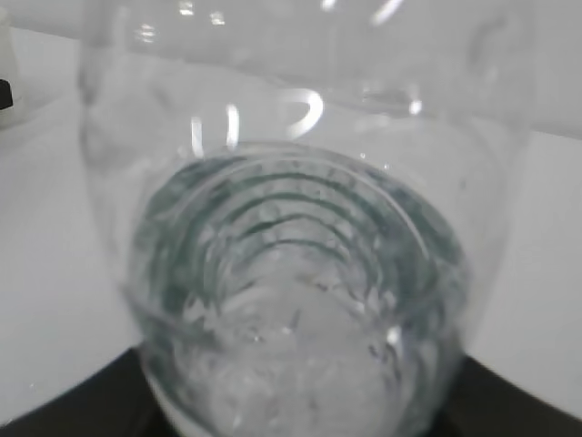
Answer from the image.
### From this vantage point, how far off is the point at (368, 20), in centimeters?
Around 41.5 centimeters

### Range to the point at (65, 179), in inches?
Around 12.7 inches

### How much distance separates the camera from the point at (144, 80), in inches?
Around 17.4 inches

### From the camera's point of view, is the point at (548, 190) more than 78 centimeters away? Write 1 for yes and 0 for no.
0

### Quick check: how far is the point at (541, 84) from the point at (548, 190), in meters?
Around 0.119 meters

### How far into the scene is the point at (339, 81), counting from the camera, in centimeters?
Around 44.7 centimeters

